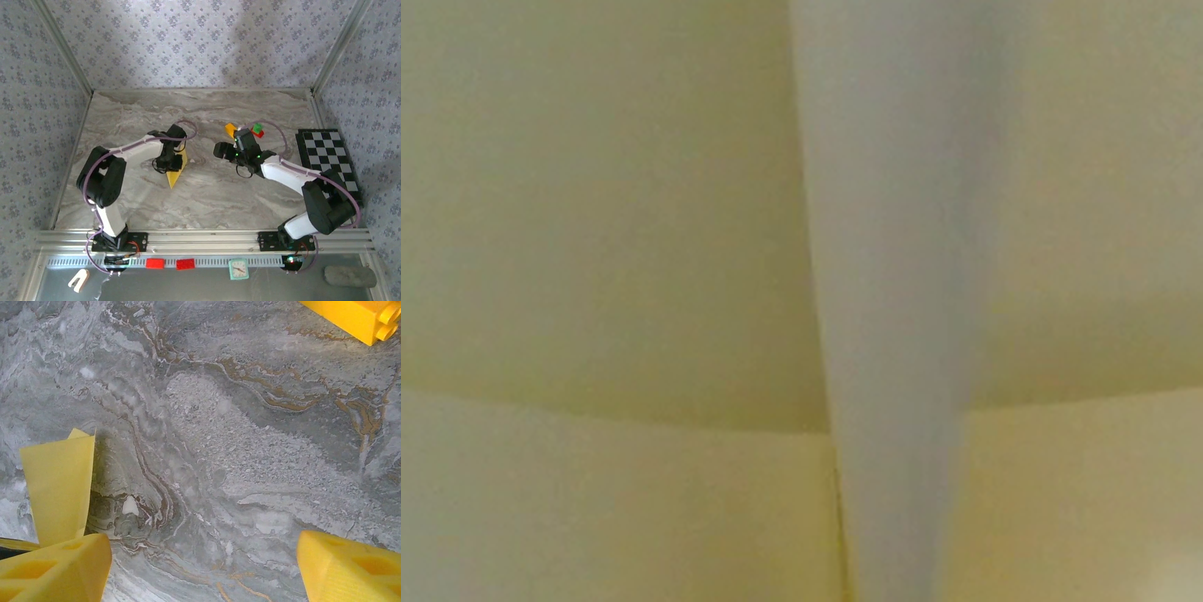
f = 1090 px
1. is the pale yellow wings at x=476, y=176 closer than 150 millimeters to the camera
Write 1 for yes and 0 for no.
1
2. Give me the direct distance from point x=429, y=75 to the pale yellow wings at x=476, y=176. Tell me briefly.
Roughly 8 millimeters in a straight line.
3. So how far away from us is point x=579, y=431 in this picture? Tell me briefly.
Roughly 84 millimeters from the viewpoint.
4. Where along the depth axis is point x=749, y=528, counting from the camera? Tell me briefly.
About 88 millimeters.
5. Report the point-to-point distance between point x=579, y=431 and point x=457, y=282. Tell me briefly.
approx 14 millimeters
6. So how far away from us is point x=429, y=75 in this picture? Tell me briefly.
83 millimeters, roughly.
